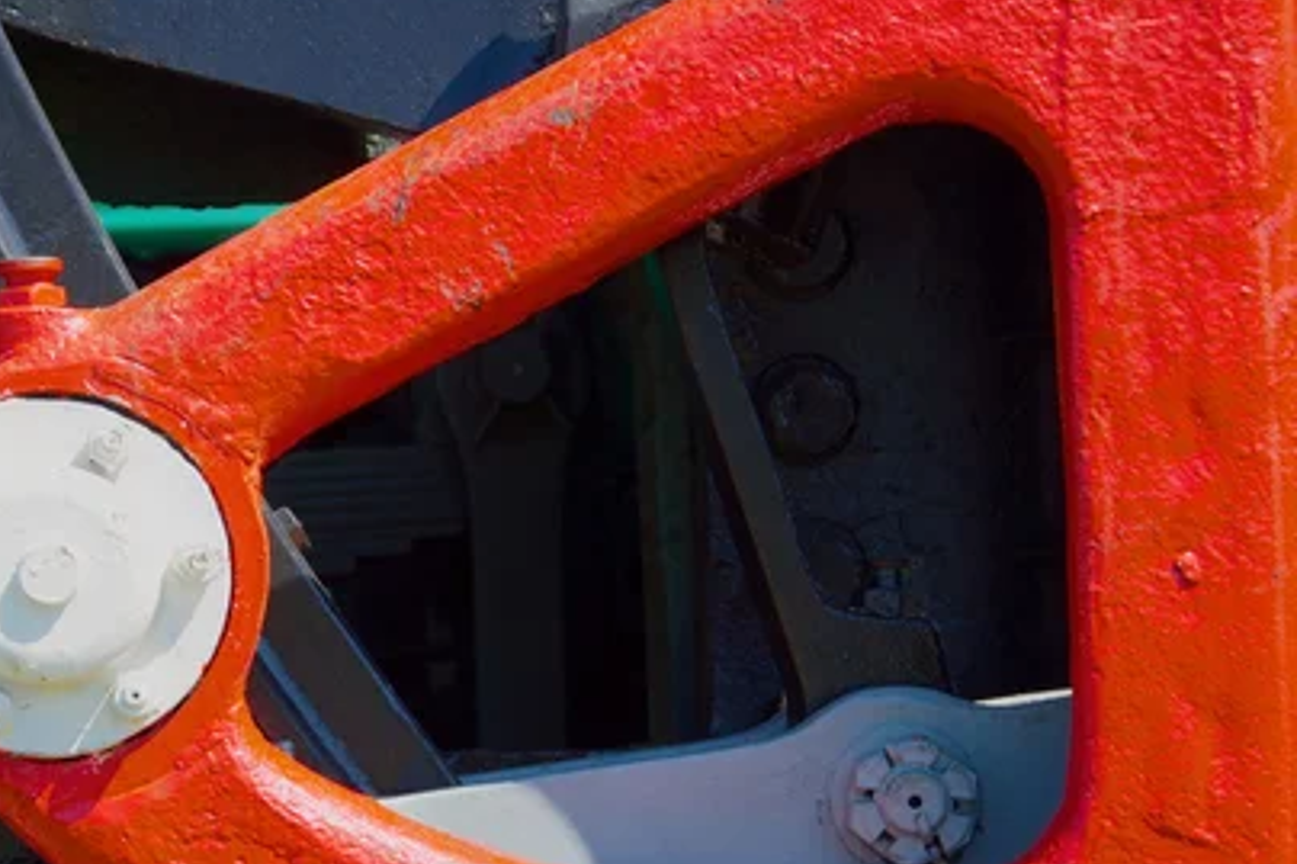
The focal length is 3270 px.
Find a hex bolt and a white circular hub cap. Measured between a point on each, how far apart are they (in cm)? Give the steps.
Hex bolt: at (913, 807), depth ≈ 186.3 cm
White circular hub cap: at (49, 576), depth ≈ 172.6 cm
Gap across the image ≈ 49.9 cm
Depth gap = 186.3 - 172.6 = 13.7 cm
Total distance = √(gap across the image² + depth gap²) = √(49.9² + 13.7²) = 51.7 cm
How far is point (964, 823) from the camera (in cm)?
186.6
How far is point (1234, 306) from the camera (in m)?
1.78
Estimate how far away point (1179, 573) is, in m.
1.77
